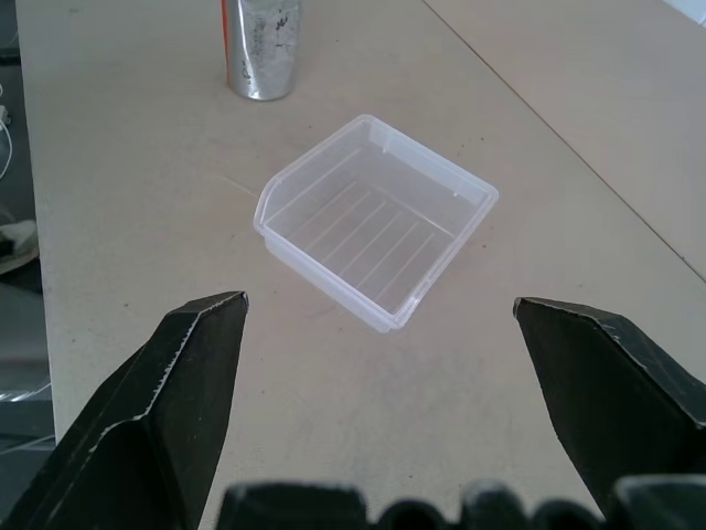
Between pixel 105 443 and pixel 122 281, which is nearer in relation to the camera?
pixel 105 443

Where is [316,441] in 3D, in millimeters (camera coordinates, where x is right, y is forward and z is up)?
(-15, 207, -84)

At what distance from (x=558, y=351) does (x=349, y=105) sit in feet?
1.043

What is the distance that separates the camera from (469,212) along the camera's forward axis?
286 mm

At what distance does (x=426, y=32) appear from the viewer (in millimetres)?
461

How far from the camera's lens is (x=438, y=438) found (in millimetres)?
218

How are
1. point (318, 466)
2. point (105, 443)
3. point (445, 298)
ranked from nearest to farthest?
1. point (105, 443)
2. point (318, 466)
3. point (445, 298)

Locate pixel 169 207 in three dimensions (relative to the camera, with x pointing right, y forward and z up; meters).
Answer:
(-0.111, 0.270, 0.036)

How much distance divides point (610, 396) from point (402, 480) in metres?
0.156

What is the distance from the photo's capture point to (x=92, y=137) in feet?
0.954

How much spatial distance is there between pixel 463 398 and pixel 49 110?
12.91 inches

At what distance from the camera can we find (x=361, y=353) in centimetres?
23.7

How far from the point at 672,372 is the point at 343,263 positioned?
20.9cm

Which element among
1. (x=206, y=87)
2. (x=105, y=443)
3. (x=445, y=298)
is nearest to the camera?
(x=105, y=443)

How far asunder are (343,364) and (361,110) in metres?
0.224

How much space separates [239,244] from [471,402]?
160 millimetres

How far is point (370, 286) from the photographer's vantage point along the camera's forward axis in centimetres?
26.0

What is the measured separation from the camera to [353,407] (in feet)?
0.720

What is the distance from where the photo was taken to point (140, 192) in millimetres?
273

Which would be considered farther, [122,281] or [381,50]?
[381,50]

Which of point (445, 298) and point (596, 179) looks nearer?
point (445, 298)

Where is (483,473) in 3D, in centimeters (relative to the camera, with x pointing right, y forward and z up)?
(6.7, 21.2, -10.2)

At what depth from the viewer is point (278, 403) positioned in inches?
8.41
